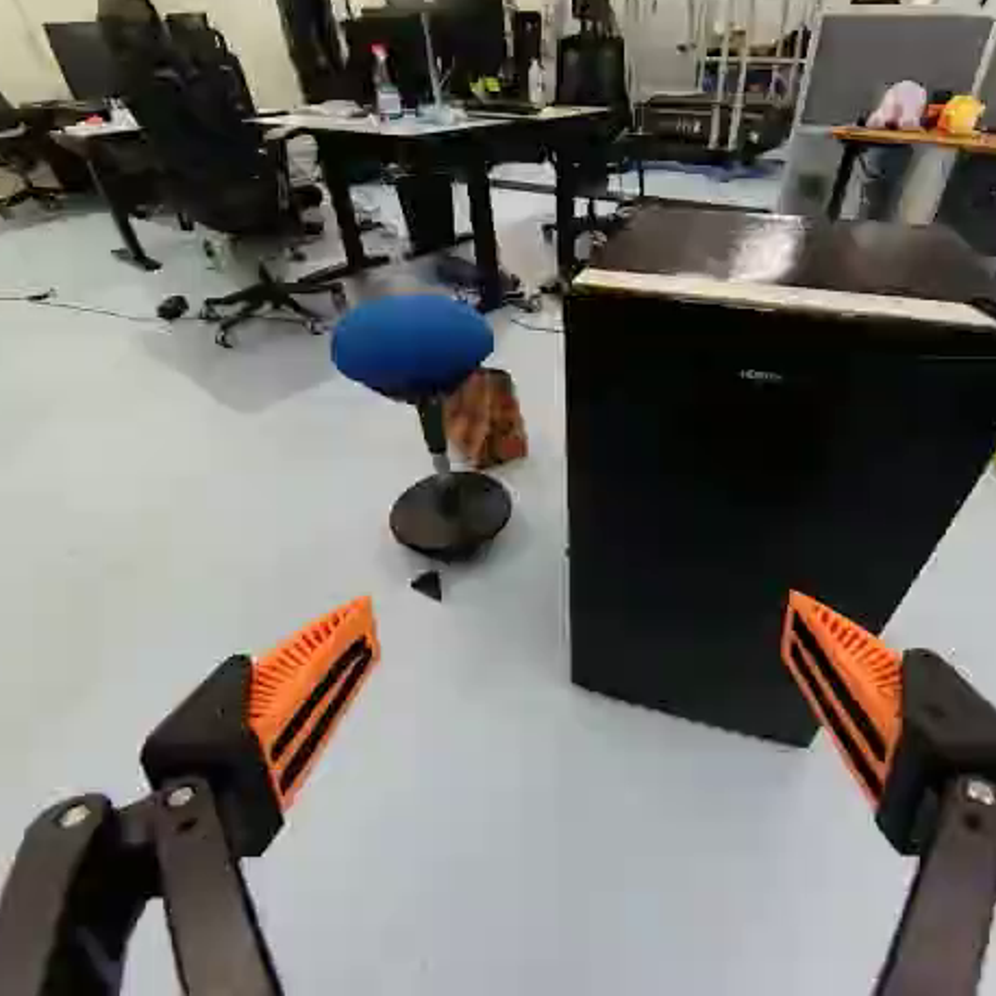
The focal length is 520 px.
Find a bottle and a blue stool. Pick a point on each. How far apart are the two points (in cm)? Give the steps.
Bottle: at (388, 98), depth ≈ 195.2 cm
Blue stool: at (412, 349), depth ≈ 93.3 cm
Offset in the image plane ≈ 131.9 cm
Depth offset = 195.2 - 93.3 = 101.9 cm
Total distance = sqrt(offset in the image plane^2 + depth offset^2) = sqrt(131.9^2 + 101.9^2) = 166.7 cm
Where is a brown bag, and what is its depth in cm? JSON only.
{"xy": [483, 425], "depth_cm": 150.4}
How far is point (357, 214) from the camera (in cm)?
399.4
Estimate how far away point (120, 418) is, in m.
1.881
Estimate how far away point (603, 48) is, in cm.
232.3
